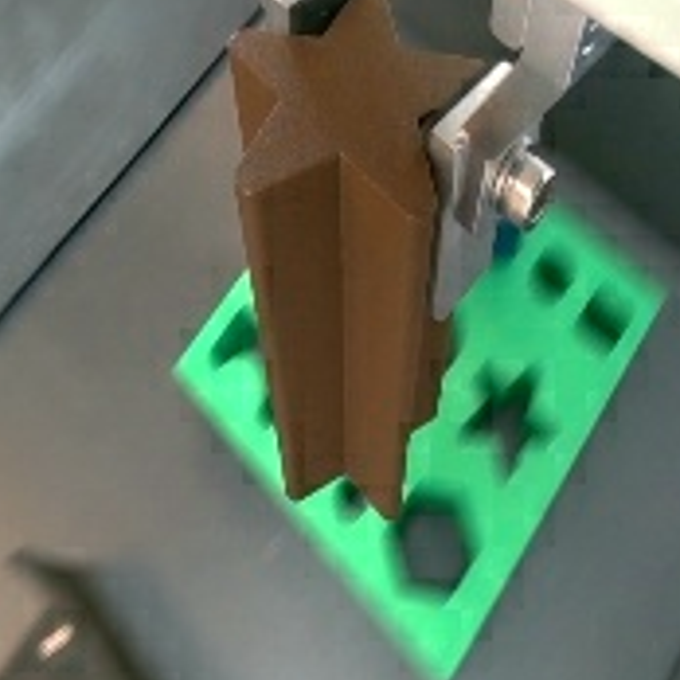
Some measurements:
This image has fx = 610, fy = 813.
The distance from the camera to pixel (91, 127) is 50.8 centimetres.
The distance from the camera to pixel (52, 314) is 49.7 centimetres.
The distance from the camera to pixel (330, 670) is 40.0 centimetres.
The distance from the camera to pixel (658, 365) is 42.8 centimetres.
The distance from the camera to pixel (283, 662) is 40.4 centimetres.
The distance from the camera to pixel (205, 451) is 45.1 centimetres.
